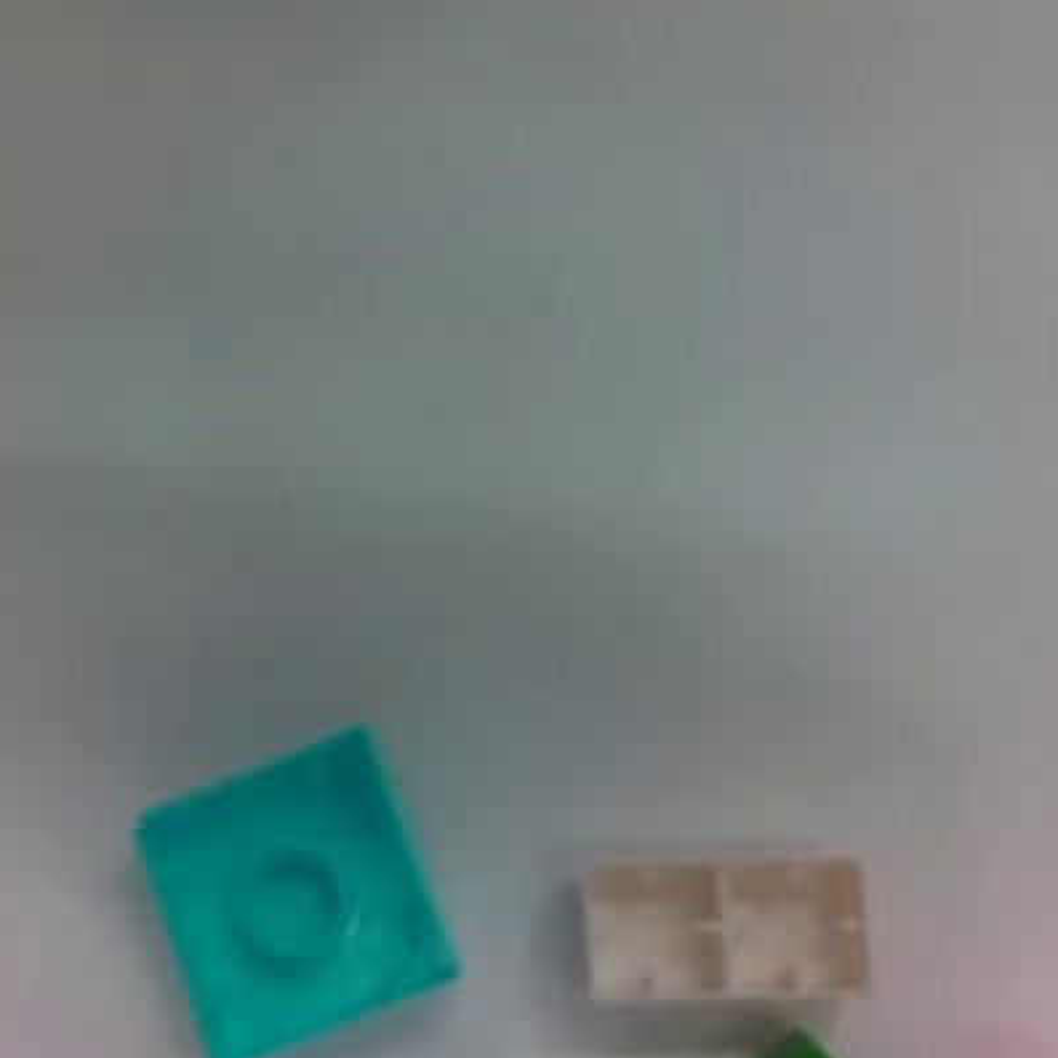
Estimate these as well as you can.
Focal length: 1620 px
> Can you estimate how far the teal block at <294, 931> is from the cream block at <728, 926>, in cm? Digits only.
5.1
